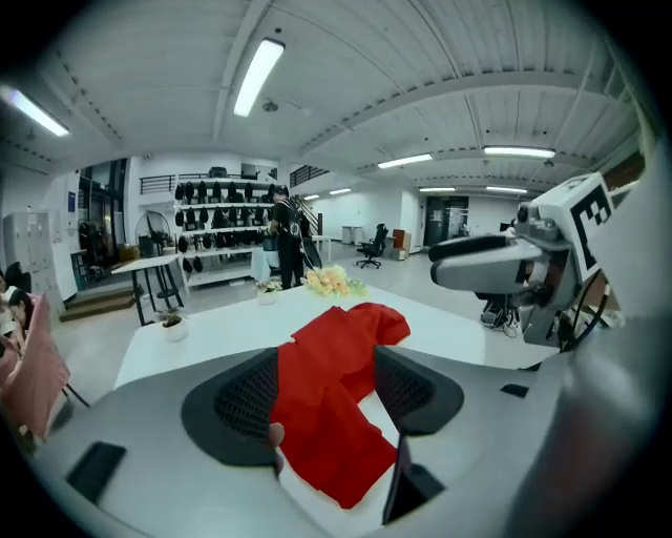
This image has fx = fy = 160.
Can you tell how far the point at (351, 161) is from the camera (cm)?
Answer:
378.3 cm
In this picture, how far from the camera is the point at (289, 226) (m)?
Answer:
1.744 m
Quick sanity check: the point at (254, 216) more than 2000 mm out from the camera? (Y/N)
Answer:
Y
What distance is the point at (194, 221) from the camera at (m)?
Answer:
1.992 m
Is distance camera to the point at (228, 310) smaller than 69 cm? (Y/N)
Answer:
Y
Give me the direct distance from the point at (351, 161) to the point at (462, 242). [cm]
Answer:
465.9 cm
